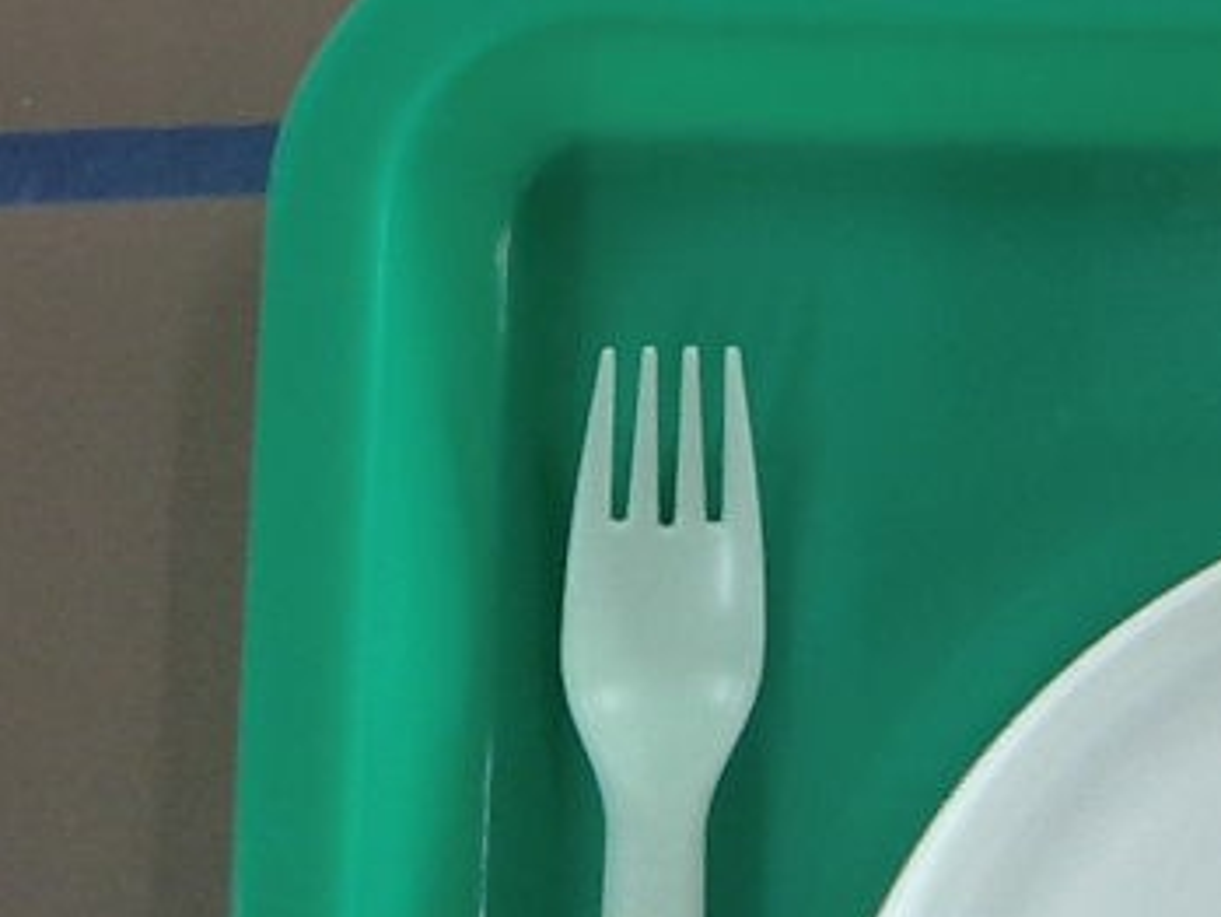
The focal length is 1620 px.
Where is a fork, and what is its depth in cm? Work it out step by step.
Pixel: (662, 638)
Edge pixels: (572, 703), (750, 703)
Span in pixels = 750 - 572 = 178 px
Actual span ≈ 2.2 cm
Depth = focal length × actual span / span in pixels = 1620 × 2.2 / 178 = 20.0 cm
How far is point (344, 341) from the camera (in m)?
0.180
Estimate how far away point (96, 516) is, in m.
0.216
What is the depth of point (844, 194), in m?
0.212
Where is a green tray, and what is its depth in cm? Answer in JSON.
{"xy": [1128, 239], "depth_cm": 21.1}
